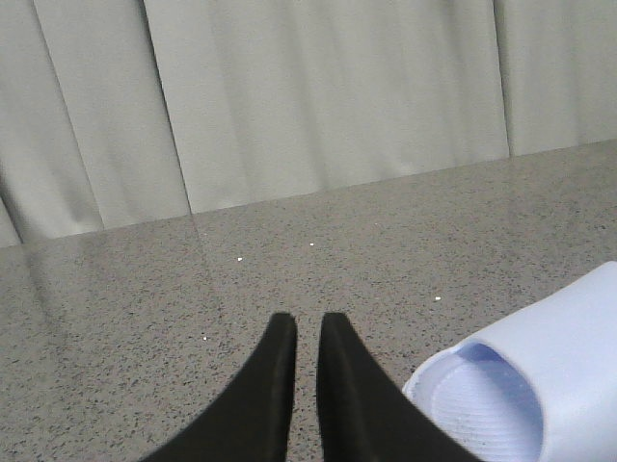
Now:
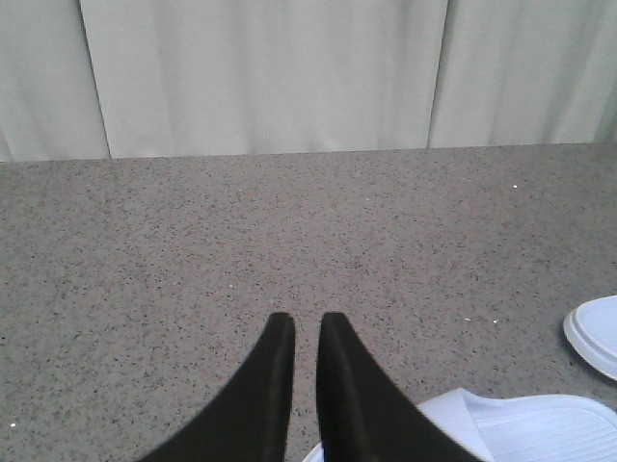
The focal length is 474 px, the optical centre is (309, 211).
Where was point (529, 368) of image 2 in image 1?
out of view
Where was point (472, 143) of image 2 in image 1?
[561, 146]
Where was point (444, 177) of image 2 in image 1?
[537, 172]
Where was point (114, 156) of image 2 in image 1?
[194, 211]
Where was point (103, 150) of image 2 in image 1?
[184, 207]
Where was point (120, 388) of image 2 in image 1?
[197, 362]
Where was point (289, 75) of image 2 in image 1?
[350, 104]
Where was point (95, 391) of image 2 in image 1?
[170, 367]
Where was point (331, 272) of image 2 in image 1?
[424, 251]
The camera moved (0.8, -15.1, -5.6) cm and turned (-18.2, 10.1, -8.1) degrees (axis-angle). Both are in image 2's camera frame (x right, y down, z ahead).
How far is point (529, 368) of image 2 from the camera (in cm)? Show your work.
Match in image 1: out of view, so can't triangulate
Depth ≈ 39.4 cm
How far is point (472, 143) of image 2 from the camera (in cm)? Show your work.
Match in image 1: (561, 146)
Lens distortion: small
With the camera's turn undone = (561, 146) rotated by (18.2, -10.1, 8.1) degrees = (495, 25)
Disparity in y = 25 − 143 = -118 px
Pixels from centre = 25 − 211 = -186 px
Depth = (focal length × move down − pixels from centre × move ahead) / disparity = (474 × (-15.1) − (-186) × (-5.6)) / (-118) = (-7157.4 − 1041.6) / (-118) = -8199 / (-118) = 69.5 cm
